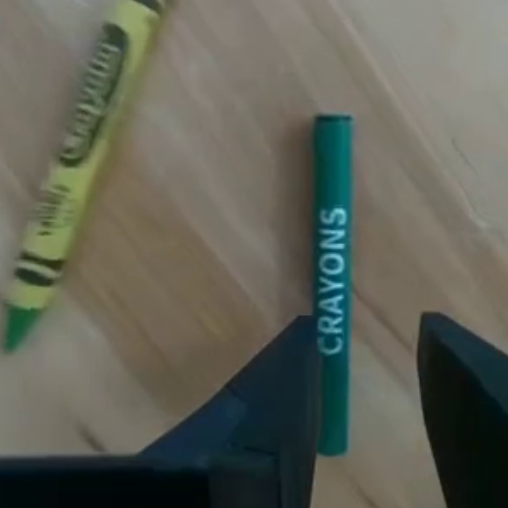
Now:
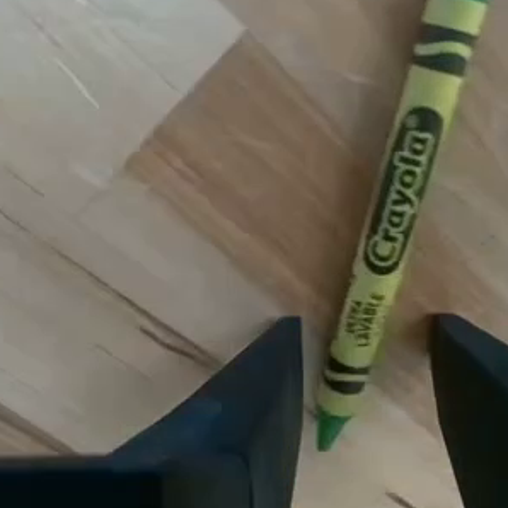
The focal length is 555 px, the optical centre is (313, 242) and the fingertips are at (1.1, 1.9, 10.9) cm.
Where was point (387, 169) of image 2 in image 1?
[82, 74]
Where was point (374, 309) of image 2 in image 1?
[57, 199]
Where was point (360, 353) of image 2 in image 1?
[42, 242]
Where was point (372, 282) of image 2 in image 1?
[59, 173]
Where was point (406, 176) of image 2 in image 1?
[91, 78]
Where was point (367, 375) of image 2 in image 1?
[57, 269]
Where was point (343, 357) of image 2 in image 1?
[27, 243]
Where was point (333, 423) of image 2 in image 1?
[23, 319]
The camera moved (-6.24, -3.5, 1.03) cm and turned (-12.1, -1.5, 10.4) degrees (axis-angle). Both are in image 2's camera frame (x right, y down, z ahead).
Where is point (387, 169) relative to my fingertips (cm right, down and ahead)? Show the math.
Same point in image 1: (82, 74)
Lens distortion: small
Without the rotation = (82, 74) rotated by (12.1, 1.5, -10.4) degrees = (41, -13)
Parallax in x = 41 - 387 = -346 px
Pixels from centre = 41 - 313 = -272 px
Depth = (focal length · move right - pixels from centre · move ahead) / parallax = (555 · (-6.24) - (-272) · 1.03) / (-346) = (-3463.2 - (-280.16)) / (-346) = -3183.04 / (-346) = 9.2 cm
Right of the camera = (x - centre x) · depth / focal length = (387 - 313) · 9.2 / 555 = 1.2 cm
Down from the camera = (y - centre y) · depth / focal length = (169 - 242) · 9.2 / 555 = -1.2 cm
From the fingertips = (right, down, depth) - fingertips = (1.2, -1.2, 9.2) - (1.1, 1.9, 10.9) = (0.1, -3.1, -1.7) cm
Between the fingers? no
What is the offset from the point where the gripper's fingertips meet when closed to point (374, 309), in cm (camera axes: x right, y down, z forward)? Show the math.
Same point in image 1: (57, 199)
Lens distortion: small
Without the rotation = (57, 199) rotated by (12.1, 1.5, -10.4) degrees = (53, 127)
Parallax in x = 53 - 374 = -321 px
Pixels from centre = 53 - 313 = -260 px
Depth = (focal length · move right - pixels from centre · move ahead) / parallax = (555 · (-6.24) - (-260) · 1.03) / (-321) = (-3463.2 - (-267.8)) / (-321) = -3195.4 / (-321) = 10.0 cm
Right of the camera = (x - centre x) · depth / focal length = (374 - 313) · 10.0 / 555 = 1.1 cm
Down from the camera = (y - centre y) · depth / focal length = (309 - 242) · 10.0 / 555 = 1.2 cm
From the fingertips = (right, down, depth) - fingertips = (1.1, 1.2, 10.0) - (1.1, 1.9, 10.9) = (0.0, -0.7, -0.9) cm
Between the fingers? yes
